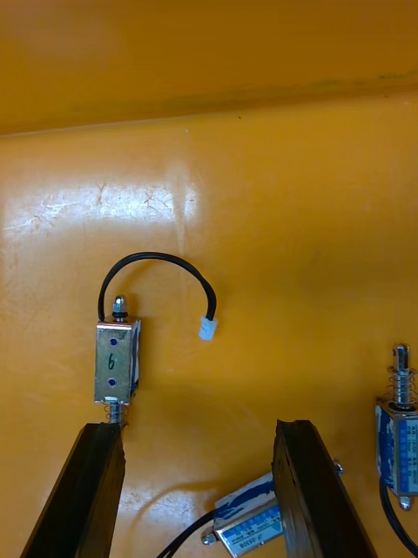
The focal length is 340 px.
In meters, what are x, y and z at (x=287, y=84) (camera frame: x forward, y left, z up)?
(0.119, -0.031, 0.065)

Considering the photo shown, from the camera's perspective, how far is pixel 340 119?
12.9cm

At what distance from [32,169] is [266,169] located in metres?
0.094

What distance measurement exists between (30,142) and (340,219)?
0.415ft

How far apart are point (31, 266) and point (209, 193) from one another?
0.078m

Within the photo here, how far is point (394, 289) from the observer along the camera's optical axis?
0.427ft

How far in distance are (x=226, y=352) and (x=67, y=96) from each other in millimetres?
110

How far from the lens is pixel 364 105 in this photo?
0.418ft

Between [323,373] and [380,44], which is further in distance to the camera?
[323,373]

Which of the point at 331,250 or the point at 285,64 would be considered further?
the point at 331,250

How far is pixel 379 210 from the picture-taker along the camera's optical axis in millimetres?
129

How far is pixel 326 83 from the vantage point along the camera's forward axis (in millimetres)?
120

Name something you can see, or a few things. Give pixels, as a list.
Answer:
- black cable [150,255]

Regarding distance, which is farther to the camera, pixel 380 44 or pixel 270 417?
pixel 270 417

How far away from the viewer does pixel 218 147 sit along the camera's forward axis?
132 millimetres

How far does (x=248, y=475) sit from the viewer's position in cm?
13.9

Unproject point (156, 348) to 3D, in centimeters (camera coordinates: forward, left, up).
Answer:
(13.8, 1.8, -3.1)

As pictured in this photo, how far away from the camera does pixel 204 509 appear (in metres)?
0.141
